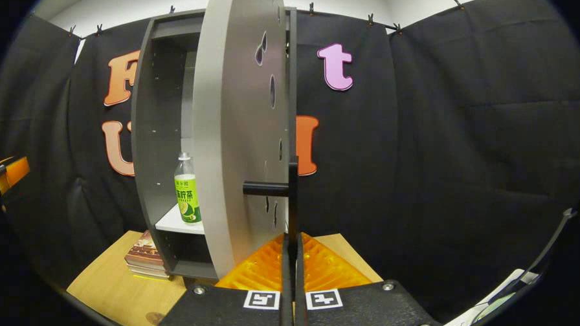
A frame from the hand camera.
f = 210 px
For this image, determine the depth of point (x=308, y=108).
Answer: 97.7 cm from the camera.
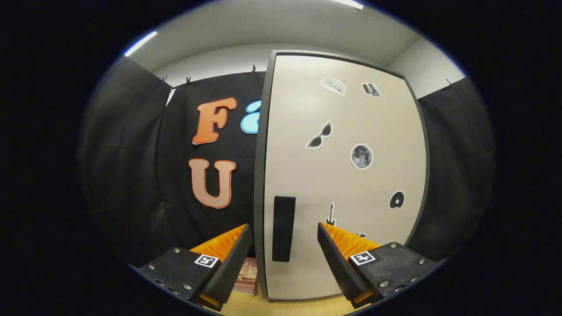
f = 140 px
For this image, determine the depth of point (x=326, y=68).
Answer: 25.5 cm from the camera.
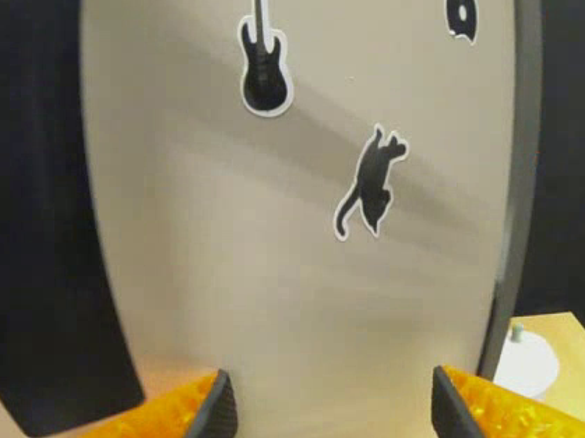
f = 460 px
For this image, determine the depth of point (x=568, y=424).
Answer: 8.7 cm from the camera.
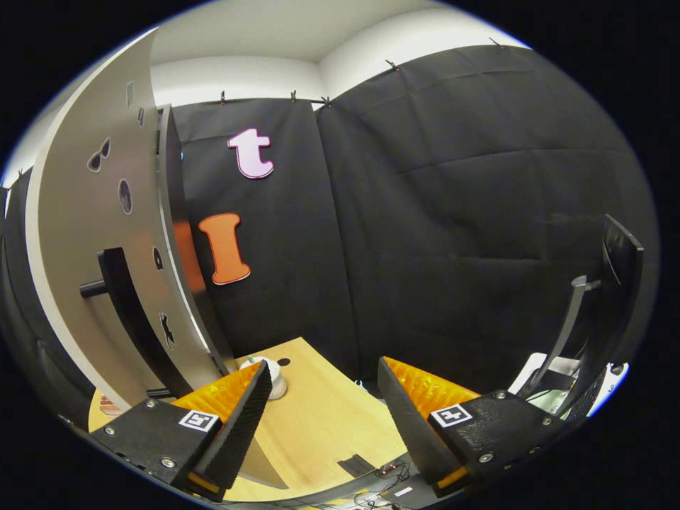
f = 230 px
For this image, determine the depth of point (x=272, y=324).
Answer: 99.2 cm from the camera.
